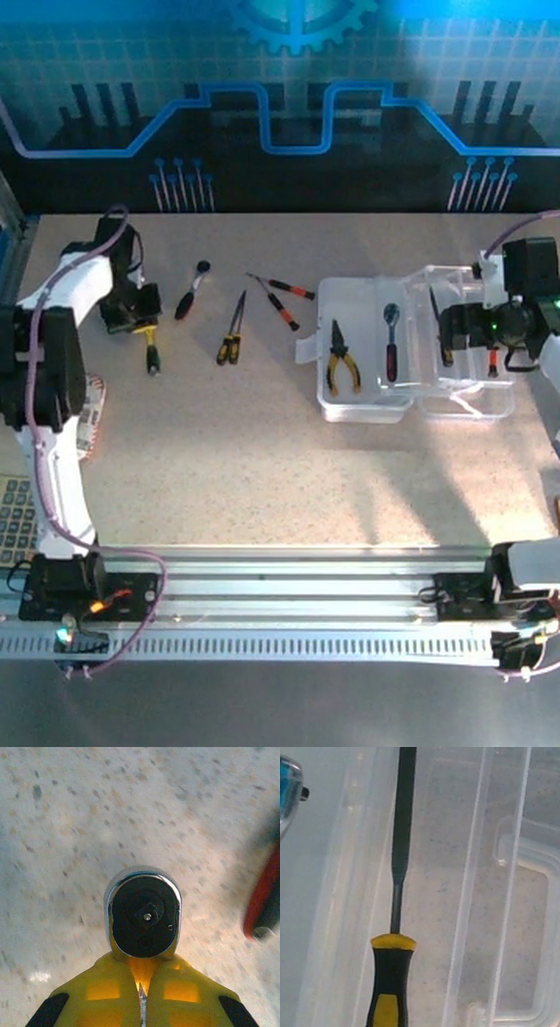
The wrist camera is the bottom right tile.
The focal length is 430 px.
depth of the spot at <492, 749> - 30 cm
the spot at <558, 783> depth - 29 cm
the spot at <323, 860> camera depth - 30 cm
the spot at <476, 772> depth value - 30 cm
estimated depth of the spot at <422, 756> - 31 cm
